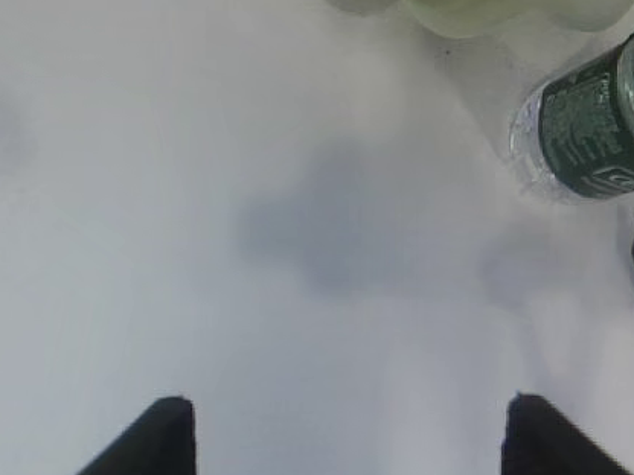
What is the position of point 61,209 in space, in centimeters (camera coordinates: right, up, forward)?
(-9.7, 1.1, 29.1)

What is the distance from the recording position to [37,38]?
29.6 centimetres

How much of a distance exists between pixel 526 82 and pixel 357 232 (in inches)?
4.55

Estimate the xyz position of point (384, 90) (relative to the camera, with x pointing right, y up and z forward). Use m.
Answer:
(0.030, 0.066, 0.337)

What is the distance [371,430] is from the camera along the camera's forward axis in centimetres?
31.5

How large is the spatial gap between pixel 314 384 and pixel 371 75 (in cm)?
13.9

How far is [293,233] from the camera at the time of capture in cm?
31.6

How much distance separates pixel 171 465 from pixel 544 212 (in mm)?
285

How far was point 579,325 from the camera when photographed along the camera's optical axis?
352 mm

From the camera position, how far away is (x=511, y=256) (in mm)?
345

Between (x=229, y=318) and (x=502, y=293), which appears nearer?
(x=229, y=318)

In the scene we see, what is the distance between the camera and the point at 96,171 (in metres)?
0.296

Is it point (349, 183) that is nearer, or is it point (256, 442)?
point (256, 442)

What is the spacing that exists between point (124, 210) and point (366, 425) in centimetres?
13.3

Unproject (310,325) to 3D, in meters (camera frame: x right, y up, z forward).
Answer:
(-0.003, -0.037, 0.313)

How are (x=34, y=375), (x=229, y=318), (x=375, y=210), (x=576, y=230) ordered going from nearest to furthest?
1. (x=34, y=375)
2. (x=229, y=318)
3. (x=375, y=210)
4. (x=576, y=230)

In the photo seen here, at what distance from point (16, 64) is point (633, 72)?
23.1 cm

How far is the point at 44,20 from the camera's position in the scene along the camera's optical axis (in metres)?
0.298

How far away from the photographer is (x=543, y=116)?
12.75 inches

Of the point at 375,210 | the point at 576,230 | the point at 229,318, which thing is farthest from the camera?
the point at 576,230

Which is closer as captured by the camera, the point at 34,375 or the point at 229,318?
the point at 34,375

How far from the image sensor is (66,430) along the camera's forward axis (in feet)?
0.922
